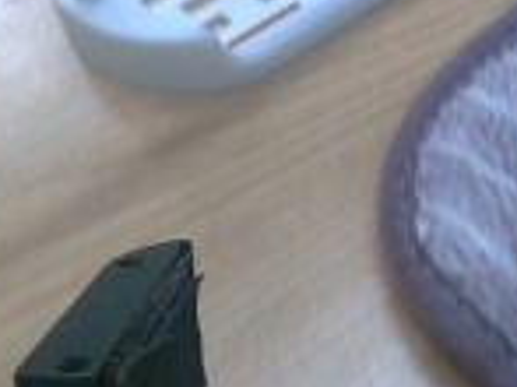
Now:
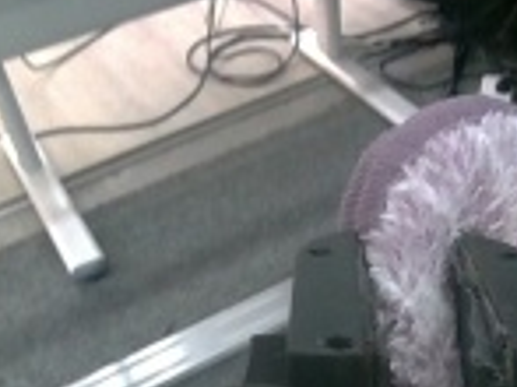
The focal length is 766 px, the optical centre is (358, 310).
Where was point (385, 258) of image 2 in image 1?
moved
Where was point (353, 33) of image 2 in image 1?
out of view
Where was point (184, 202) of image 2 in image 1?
out of view
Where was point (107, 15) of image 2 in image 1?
out of view
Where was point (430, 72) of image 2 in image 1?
out of view
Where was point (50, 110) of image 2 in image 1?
out of view
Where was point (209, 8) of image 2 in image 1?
out of view
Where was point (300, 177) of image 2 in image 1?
out of view
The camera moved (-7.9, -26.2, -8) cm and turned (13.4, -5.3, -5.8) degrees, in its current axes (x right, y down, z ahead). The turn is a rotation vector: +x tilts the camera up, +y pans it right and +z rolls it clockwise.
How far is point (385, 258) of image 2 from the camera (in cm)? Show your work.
Match in image 1: it moved, so can't triangulate
Estimated depth ≈ 9.9 cm
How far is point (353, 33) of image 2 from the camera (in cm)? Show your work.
Match in image 1: out of view, so can't triangulate
Estimated depth ≈ 200.8 cm
